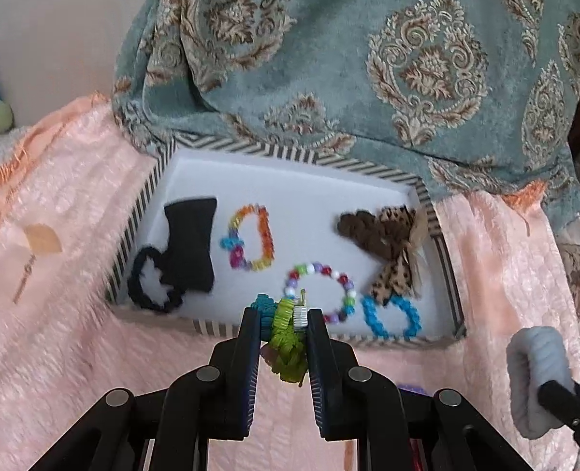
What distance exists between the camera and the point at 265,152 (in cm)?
35.6

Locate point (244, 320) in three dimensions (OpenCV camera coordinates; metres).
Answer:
(-0.017, 0.032, 0.107)

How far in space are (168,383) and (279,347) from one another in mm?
150

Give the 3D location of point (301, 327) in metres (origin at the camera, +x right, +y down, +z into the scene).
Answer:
(0.004, 0.035, 0.108)

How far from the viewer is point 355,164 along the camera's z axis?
36.6cm

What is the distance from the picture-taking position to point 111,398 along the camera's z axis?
0.060 metres

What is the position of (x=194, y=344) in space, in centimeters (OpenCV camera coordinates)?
(-7.9, 9.0, 22.7)

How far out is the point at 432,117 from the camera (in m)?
0.407

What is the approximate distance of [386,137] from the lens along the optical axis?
1.364ft

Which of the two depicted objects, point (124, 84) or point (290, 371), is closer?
point (290, 371)

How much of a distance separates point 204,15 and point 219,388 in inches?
16.13

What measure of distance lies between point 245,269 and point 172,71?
0.294 meters

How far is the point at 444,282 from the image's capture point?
29.1cm

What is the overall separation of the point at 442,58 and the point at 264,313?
0.457 meters

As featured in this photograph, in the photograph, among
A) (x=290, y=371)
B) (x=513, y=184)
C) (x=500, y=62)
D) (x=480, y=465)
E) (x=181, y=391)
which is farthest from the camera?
(x=513, y=184)

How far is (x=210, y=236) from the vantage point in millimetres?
286

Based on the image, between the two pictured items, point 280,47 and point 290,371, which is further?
point 280,47

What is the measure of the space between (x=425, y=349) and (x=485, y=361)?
0.256 ft

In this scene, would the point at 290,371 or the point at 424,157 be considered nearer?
the point at 290,371

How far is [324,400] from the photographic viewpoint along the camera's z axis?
70 mm

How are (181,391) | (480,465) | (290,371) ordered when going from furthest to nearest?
1. (290,371)
2. (181,391)
3. (480,465)

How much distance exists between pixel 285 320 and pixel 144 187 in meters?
0.236

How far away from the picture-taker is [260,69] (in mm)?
374
